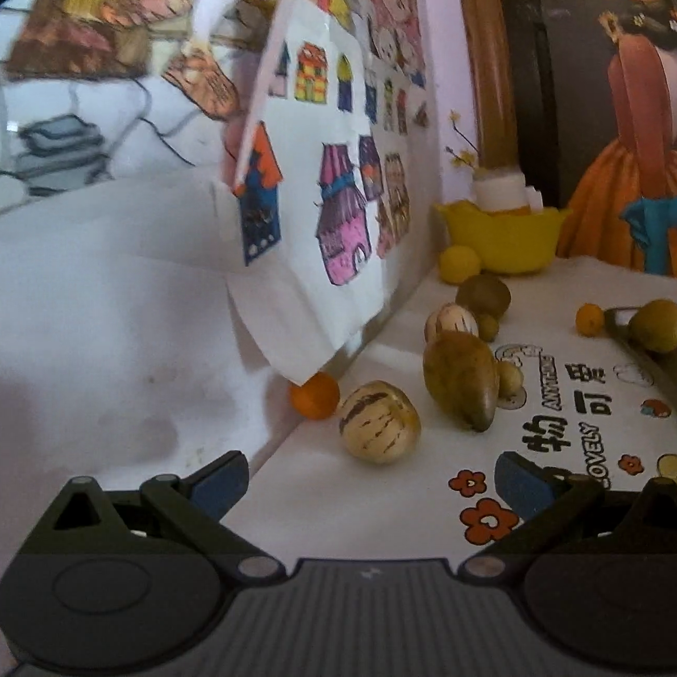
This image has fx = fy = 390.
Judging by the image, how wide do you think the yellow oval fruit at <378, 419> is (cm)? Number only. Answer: 4.5
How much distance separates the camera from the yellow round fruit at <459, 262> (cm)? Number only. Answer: 51.4
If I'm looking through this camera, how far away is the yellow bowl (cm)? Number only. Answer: 51.2
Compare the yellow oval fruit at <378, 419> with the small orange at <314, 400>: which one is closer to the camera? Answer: yellow oval fruit
